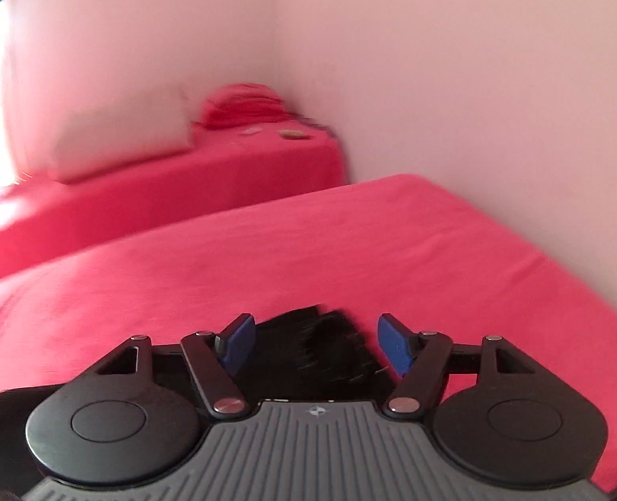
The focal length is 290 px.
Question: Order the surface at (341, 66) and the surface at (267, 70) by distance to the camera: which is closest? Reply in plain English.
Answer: The surface at (341, 66) is in front.

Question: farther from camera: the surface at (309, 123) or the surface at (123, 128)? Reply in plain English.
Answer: the surface at (309, 123)

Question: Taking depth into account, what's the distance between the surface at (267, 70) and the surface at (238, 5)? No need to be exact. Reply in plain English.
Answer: It comes to 0.41 m.

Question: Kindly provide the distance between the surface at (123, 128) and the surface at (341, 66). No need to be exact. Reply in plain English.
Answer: They're about 0.75 m apart.

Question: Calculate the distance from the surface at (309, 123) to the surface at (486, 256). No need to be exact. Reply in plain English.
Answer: I get 0.96 m.

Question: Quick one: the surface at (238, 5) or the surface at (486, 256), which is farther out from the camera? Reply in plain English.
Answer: The surface at (238, 5), by depth.

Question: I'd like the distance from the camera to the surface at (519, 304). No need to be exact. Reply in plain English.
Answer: The surface at (519, 304) sits about 0.30 m away.

